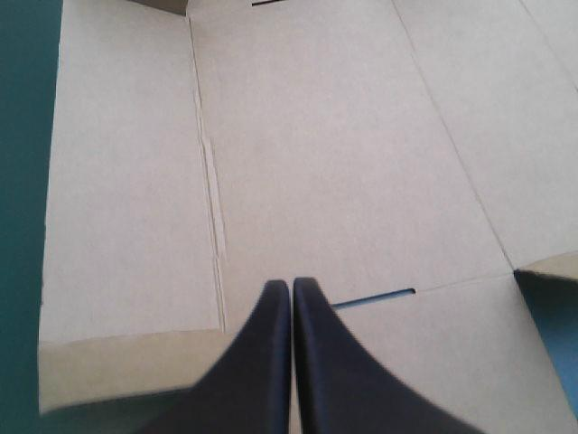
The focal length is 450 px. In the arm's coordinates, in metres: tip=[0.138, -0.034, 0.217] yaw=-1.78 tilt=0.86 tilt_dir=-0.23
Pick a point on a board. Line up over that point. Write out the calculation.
Board: pixel (297, 154)
Where the gripper would land: (286, 378)
Offset right in the image ~ 0.012 m
Offset up in the image ~ 0.145 m
Image right, in the arm's axes = (cos(yaw), sin(yaw)) = (cos(-1.78), sin(-1.78)) = (-0.208, -0.978)
Image up, in the arm's axes = (-sin(yaw), cos(yaw)) = (0.978, -0.208)
Move = offset right * image right + offset up * image up = 0.012 * (-0.208, -0.978) + 0.145 * (0.978, -0.208) = (0.139, -0.042) m
Target = tip + move = (0.138, -0.034) + (0.139, -0.042) = (0.277, -0.076) m
Distance to move = sqrt(0.139**2 + (-0.042)**2) = 0.145 m
Already lined up (within 0.02 m)? 0.145 >= 0.02, so no
